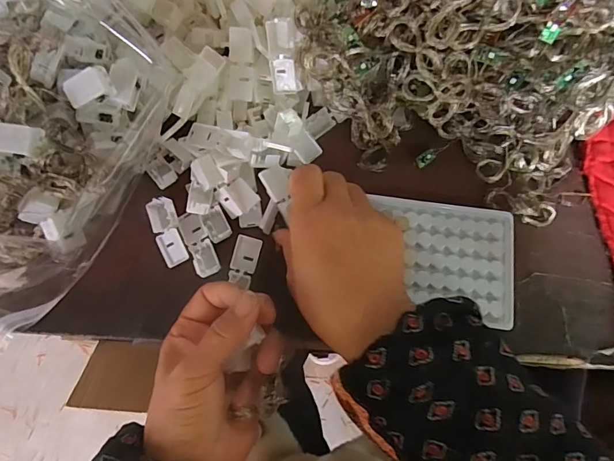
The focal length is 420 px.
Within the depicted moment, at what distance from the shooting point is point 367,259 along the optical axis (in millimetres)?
255

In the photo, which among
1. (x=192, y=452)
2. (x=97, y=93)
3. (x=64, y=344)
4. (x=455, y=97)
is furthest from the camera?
(x=64, y=344)

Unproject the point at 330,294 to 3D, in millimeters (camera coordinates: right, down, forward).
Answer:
(14, 38, 253)

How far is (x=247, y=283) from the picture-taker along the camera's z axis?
1.085 feet

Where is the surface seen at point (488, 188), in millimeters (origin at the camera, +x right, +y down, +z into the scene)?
(153, -35, 357)

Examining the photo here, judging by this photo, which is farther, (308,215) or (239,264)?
(239,264)

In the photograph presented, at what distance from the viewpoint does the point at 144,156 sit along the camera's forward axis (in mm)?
350

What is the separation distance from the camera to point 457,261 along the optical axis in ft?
1.105

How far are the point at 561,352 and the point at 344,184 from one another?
21.5cm

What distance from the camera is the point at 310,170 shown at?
0.288 meters

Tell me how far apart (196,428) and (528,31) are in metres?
0.333

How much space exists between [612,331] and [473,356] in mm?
183

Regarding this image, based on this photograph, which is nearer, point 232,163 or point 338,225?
point 338,225

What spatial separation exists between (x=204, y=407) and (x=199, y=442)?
19 millimetres

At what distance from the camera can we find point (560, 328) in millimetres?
333

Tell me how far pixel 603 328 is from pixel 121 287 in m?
0.381

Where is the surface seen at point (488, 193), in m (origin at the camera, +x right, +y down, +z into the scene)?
(0.153, -0.031, 0.357)

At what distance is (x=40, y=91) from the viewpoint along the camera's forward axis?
0.279 meters

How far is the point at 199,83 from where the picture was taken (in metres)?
0.315

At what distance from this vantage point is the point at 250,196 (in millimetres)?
337

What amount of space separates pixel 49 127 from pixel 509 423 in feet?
1.094

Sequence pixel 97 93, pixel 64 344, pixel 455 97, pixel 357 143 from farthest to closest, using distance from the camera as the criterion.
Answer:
pixel 64 344
pixel 357 143
pixel 455 97
pixel 97 93
